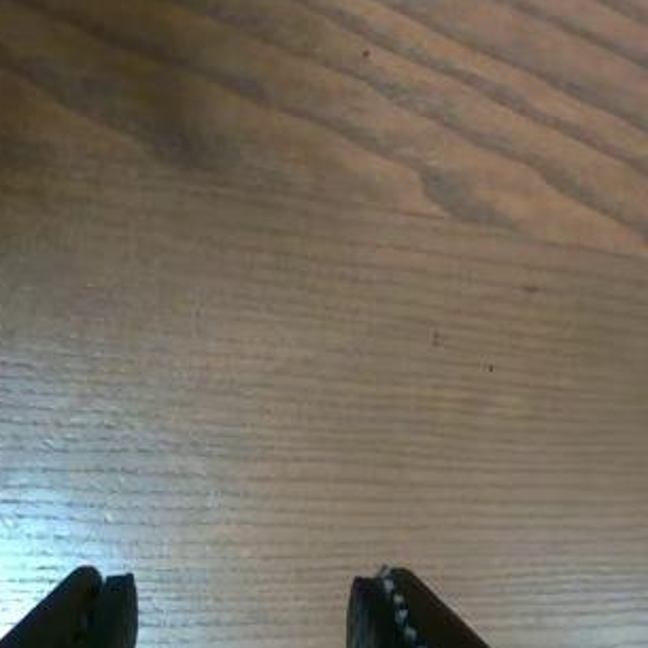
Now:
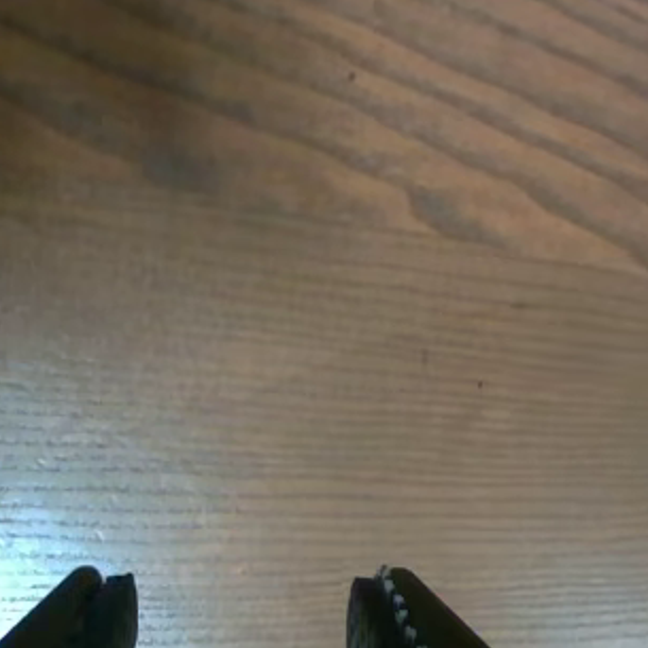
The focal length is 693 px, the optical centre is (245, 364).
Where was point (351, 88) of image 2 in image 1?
[365, 65]
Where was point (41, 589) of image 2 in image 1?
[50, 571]
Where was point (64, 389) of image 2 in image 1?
[73, 369]
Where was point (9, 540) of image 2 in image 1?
[16, 521]
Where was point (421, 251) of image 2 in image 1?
[434, 233]
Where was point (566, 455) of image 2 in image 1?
[576, 442]
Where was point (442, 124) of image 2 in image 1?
[457, 103]
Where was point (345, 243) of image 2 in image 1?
[357, 224]
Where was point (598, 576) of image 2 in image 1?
[606, 564]
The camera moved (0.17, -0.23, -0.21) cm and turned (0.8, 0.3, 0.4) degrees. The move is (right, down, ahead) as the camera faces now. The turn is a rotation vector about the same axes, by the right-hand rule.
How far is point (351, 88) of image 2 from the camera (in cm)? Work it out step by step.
Match in image 1: (365, 65)
Lens distortion: small
Without the rotation = (365, 65) rotated by (-0.8, -0.3, -0.4) degrees = (359, 76)
Shift in y = 76 - 88 = -12 px
Pixels from centre = 76 - 364 = -288 px
Depth = (focal length * move down - pixels from centre * move ahead) / shift = (693 * (-0.23) - (-288) * (-0.21)) / (-12) = (-159.39 - 60.48) / (-12) = -219.87 / (-12) = 18.3 cm
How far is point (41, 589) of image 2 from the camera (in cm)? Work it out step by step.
Match in image 1: (50, 571)
Lens distortion: small
Without the rotation = (50, 571) rotated by (-0.8, -0.3, -0.4) degrees = (47, 583)
Shift in x = 47 - 41 = 6 px, too small to triangulate
Depth by eye ≈ 18.1 cm
